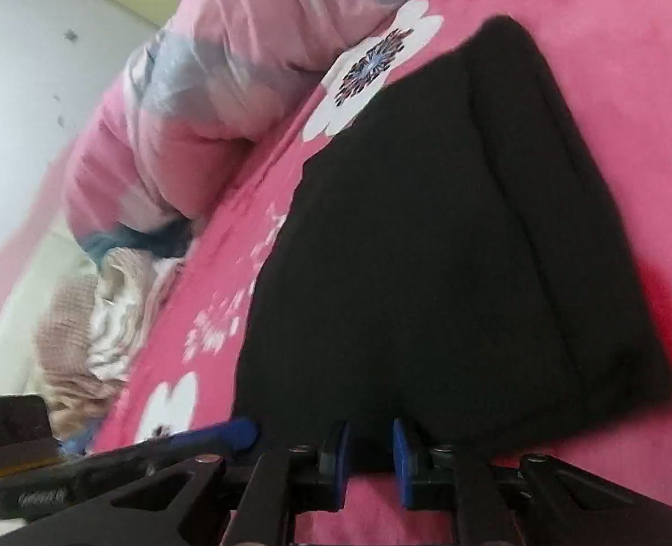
point x=139, y=228 depth value: 77.7 centimeters.
distance camera to point x=380, y=371: 16.6 centimeters.
camera depth of point x=184, y=13: 55.2 centimeters.
point-to-point distance point x=184, y=13–point x=139, y=228: 41.4 centimeters.
